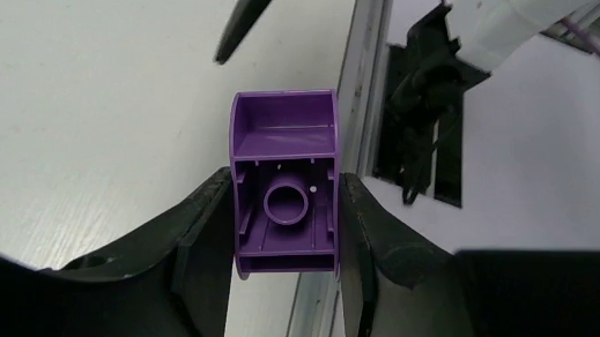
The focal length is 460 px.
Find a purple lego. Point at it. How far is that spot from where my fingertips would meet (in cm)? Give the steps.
Where the fingertips would meet: at (288, 181), depth ≈ 14.9 cm
Purple lego: at (283, 143), depth ≈ 14.2 cm
Forward = object depth − fingertip depth = 14.2 − 14.9 = -0.7 cm
Right of the fingertips ≈ -0.1 cm
Down from the fingertips ≈ -1.3 cm
Straight-line distance = √(forward² + right² + down²) = √((-0.7)² + (-0.1)² + (-1.3)²) = 1.5 cm
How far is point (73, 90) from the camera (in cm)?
46.5
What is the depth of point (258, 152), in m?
0.136
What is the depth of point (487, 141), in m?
0.591
